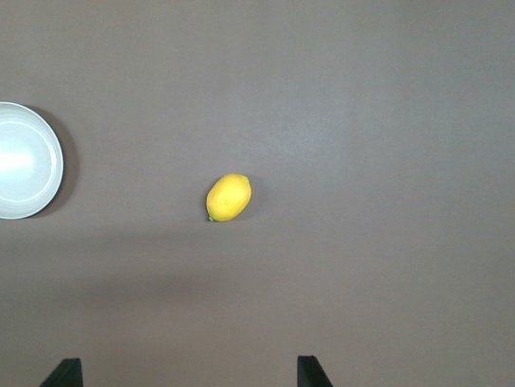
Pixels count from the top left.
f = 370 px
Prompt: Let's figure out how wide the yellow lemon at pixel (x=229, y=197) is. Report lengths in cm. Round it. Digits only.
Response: 7

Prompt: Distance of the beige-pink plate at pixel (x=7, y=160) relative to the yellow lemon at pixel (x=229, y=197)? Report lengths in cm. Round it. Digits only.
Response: 40

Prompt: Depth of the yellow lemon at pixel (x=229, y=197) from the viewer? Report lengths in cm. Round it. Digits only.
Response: 59

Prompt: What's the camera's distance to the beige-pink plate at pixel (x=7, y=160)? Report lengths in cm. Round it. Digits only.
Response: 64

